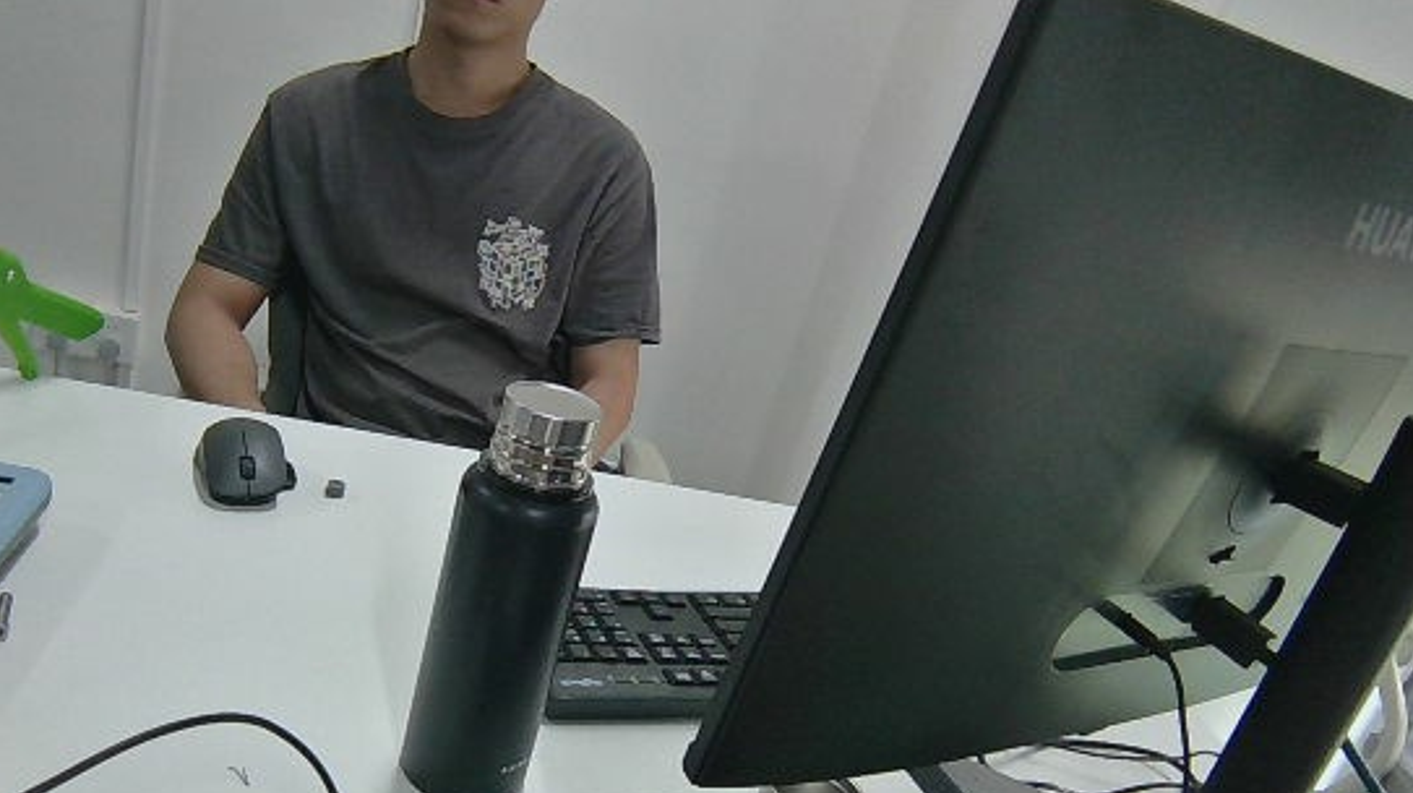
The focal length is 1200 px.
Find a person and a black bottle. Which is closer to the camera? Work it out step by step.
Person: at (431, 241), depth ≈ 134.7 cm
Black bottle: at (499, 606), depth ≈ 59.4 cm
Comparison: 59.4 < 134.7
Closer to the camera: black bottle
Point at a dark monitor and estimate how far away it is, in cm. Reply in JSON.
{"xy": [1070, 397], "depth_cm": 44.5}
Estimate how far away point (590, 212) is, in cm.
136.1
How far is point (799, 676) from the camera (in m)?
0.47
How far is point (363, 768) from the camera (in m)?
0.66
